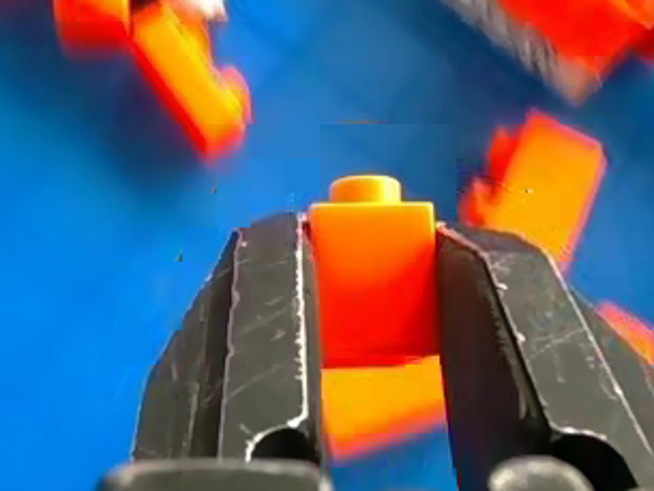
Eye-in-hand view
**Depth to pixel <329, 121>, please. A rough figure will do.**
Approximately 201 mm.

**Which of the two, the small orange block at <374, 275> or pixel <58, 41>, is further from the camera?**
It's pixel <58, 41>.

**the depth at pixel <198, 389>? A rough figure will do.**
I'd say 71 mm.

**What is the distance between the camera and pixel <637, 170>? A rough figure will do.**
Roughly 215 mm.

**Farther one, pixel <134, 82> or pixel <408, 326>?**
Pixel <134, 82> is deeper.

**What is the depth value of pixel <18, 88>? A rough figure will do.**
It's about 188 mm away.

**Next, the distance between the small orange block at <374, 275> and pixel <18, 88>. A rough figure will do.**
117 mm

